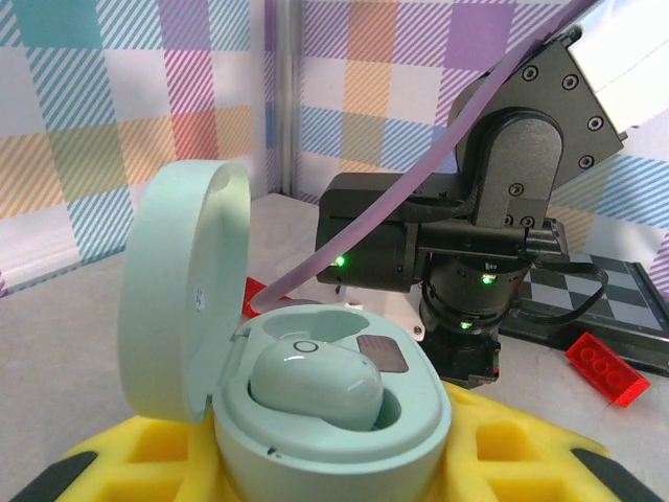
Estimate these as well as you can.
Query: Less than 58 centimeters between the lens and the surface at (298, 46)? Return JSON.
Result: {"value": false}
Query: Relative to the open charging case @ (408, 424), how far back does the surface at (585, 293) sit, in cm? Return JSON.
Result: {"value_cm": 40.0}
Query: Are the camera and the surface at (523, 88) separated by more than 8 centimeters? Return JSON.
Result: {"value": true}
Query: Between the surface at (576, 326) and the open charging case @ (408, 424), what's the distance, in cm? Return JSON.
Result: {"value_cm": 43.5}
